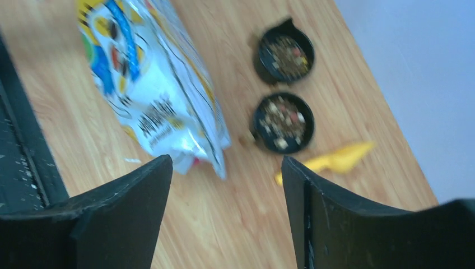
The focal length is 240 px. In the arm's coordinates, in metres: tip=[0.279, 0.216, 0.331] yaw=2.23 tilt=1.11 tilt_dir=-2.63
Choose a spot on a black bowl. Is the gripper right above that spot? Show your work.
Black bowl: at (264, 138)
Where the gripper would land: (187, 177)
Error right in the image ~ 0.145 m
Error up in the image ~ 0.074 m
Image right, in the arm's axes = (cos(yaw), sin(yaw)) = (cos(2.23), sin(2.23)) = (-0.612, 0.790)
Image up, in the arm's axes = (-sin(yaw), cos(yaw)) = (-0.790, -0.612)
Move = error right * image right + error up * image up = 0.145 * (-0.612, 0.790) + 0.074 * (-0.790, -0.612) = (-0.147, 0.069) m
Target = tip + move = (0.279, 0.216) + (-0.147, 0.069) = (0.132, 0.285) m
Length of the move = sqrt((-0.147)**2 + 0.069**2) = 0.162 m
Lined up (within 0.02 m)? 0.162 >= 0.02, so no
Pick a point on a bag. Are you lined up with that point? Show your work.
Bag: at (150, 75)
Where the gripper would land: (187, 177)
Error right in the image ~ -0.056 m
Error up in the image ~ 0.094 m
Image right, in the arm's axes = (cos(yaw), sin(yaw)) = (cos(2.23), sin(2.23)) = (-0.612, 0.790)
Image up, in the arm's axes = (-sin(yaw), cos(yaw)) = (-0.790, -0.612)
Move = error right * image right + error up * image up = -0.056 * (-0.612, 0.790) + 0.094 * (-0.790, -0.612) = (-0.040, -0.102) m
Target = tip + move = (0.279, 0.216) + (-0.040, -0.102) = (0.239, 0.114) m
Length of the move = sqrt((-0.040)**2 + (-0.102)**2) = 0.110 m
Lined up (within 0.02 m)? 0.110 >= 0.02, so no
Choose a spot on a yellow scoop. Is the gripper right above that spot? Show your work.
Yellow scoop: at (341, 159)
Where the gripper would land: (187, 177)
Error right in the image ~ 0.295 m
Error up in the image ~ 0.031 m
Image right, in the arm's axes = (cos(yaw), sin(yaw)) = (cos(2.23), sin(2.23)) = (-0.612, 0.790)
Image up, in the arm's axes = (-sin(yaw), cos(yaw)) = (-0.790, -0.612)
Move = error right * image right + error up * image up = 0.295 * (-0.612, 0.790) + 0.031 * (-0.790, -0.612) = (-0.205, 0.214) m
Target = tip + move = (0.279, 0.216) + (-0.205, 0.214) = (0.074, 0.430) m
Length of the move = sqrt((-0.205)**2 + 0.214**2) = 0.296 m
Lined up (within 0.02 m)? 0.296 >= 0.02, so no
